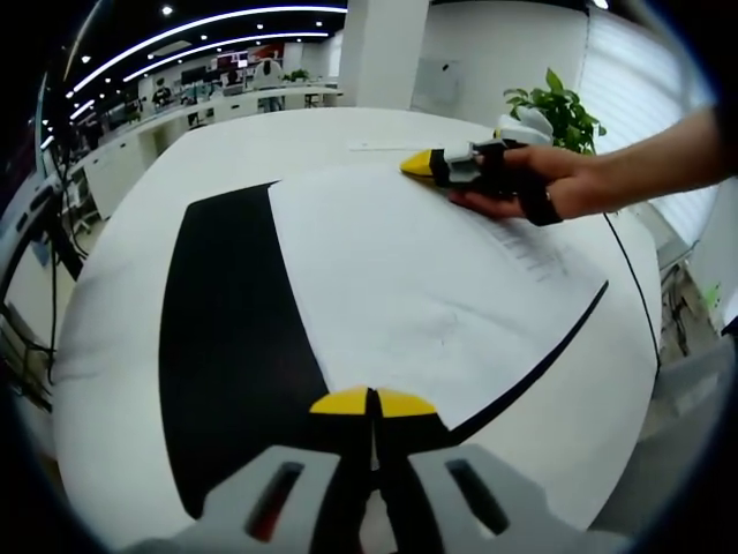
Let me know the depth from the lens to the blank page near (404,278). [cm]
17.9 cm or so.
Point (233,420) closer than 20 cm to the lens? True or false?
True.
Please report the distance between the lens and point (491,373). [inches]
It's roughly 5.1 in from the lens.
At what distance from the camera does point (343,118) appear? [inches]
Roughly 24.3 in.
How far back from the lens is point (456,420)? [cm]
That's 11.0 cm.
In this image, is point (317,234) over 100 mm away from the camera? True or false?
True.
